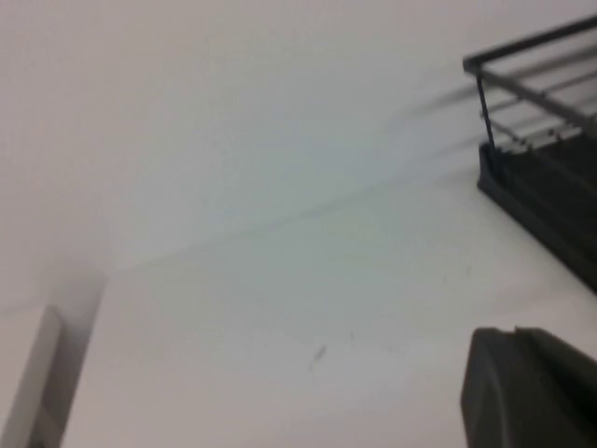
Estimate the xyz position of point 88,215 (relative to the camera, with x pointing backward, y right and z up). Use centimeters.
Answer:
(-54.8, -20.0, 1.6)

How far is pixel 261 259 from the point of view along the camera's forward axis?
0.548m

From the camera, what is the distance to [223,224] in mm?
580

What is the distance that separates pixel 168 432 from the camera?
393 mm

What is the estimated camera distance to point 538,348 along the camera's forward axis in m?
0.100

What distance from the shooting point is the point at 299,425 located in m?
0.370

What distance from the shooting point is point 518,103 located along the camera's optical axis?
57.2 cm

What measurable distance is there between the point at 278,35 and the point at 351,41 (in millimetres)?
68

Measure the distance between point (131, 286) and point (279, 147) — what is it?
0.669 ft

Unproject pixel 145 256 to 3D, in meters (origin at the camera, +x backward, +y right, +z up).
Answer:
(-0.579, -0.154, -0.025)

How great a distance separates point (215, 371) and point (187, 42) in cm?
28.2

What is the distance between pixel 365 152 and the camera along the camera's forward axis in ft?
1.878

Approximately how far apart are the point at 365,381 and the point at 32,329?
0.324m

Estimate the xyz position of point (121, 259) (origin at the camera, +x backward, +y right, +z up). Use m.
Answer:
(-0.575, -0.176, -0.029)

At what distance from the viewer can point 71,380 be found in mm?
558

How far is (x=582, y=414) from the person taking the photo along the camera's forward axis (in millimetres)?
82

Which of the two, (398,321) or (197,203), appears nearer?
(398,321)

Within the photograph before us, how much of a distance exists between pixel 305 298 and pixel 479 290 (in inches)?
5.55

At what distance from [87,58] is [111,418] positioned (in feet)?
0.979

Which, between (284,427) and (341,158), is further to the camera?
(341,158)

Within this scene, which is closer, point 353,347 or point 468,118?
point 353,347
